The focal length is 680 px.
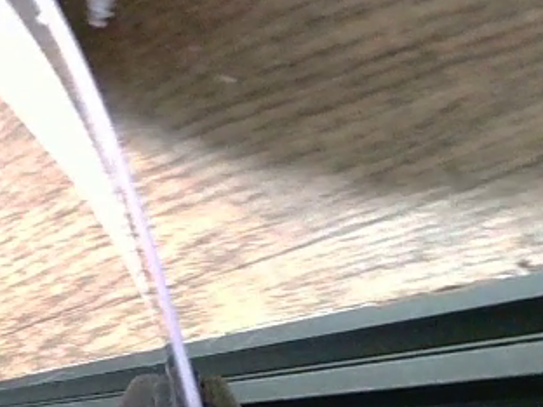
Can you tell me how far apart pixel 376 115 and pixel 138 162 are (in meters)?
0.045

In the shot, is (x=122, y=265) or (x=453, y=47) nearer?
(x=453, y=47)

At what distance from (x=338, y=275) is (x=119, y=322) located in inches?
2.42

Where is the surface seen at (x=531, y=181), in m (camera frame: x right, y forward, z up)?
(0.034, 0.094, 0.003)

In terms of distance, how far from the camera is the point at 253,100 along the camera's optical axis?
102mm

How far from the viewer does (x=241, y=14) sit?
94mm

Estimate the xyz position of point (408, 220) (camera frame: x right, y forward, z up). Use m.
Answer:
(0.020, 0.106, -0.002)

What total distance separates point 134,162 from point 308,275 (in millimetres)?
37

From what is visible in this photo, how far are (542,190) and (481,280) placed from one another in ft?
0.062

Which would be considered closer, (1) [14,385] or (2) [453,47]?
(2) [453,47]

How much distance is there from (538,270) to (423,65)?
3.5 centimetres

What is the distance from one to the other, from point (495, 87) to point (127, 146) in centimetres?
6.1

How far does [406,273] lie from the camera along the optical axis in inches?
4.43

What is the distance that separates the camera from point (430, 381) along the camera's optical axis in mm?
151

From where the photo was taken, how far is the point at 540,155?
0.092m

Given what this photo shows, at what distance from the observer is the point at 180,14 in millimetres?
97

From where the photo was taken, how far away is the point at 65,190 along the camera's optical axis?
133mm

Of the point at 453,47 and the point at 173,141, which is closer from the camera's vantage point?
the point at 453,47

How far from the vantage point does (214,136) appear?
10.9 cm

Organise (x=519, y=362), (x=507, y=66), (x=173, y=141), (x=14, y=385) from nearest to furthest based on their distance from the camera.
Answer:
(x=507, y=66)
(x=173, y=141)
(x=519, y=362)
(x=14, y=385)

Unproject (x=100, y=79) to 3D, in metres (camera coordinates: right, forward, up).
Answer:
(-0.029, 0.110, 0.021)

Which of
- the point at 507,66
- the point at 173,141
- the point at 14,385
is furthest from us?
the point at 14,385

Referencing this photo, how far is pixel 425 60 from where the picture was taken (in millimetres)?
89
